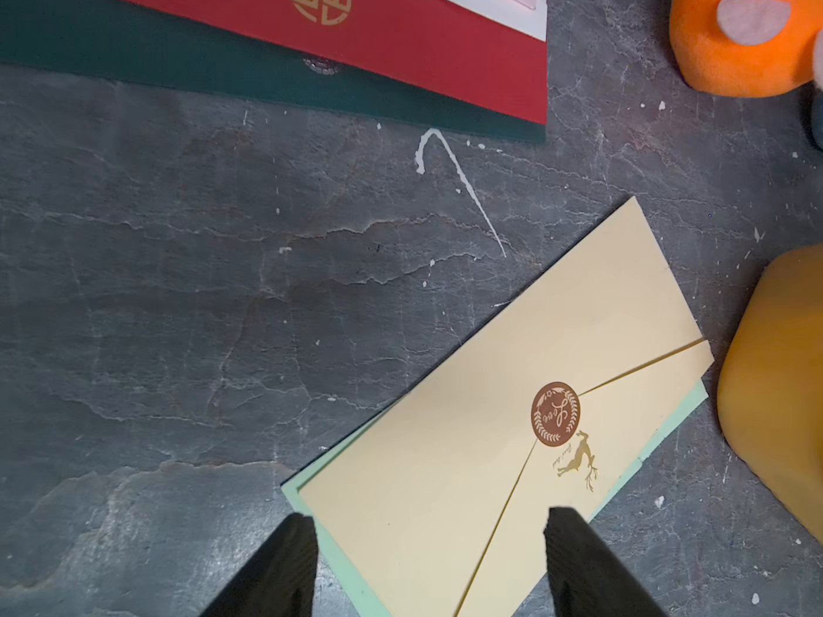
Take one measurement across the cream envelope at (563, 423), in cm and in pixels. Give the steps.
True size ~ 23.1 cm
Edge pixels: (350, 599), (693, 317)
Size in the image = sqrt((693 - 350)**2 + (599 - 317)**2) = 444 px
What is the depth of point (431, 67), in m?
0.18
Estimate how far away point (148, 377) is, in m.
0.14
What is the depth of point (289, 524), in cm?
8.7
